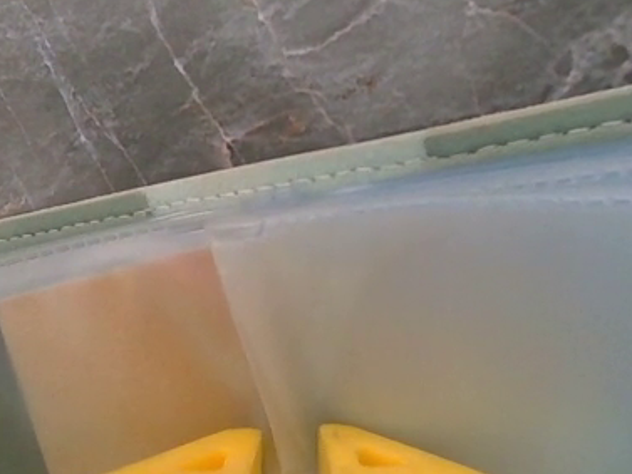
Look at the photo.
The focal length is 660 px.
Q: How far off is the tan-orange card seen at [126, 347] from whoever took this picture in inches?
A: 3.8 inches
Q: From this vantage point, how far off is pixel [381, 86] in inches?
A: 3.1 inches
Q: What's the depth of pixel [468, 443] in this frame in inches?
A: 3.2 inches
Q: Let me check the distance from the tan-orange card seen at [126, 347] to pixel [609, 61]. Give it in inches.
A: 2.9 inches
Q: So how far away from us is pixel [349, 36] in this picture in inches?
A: 3.1 inches
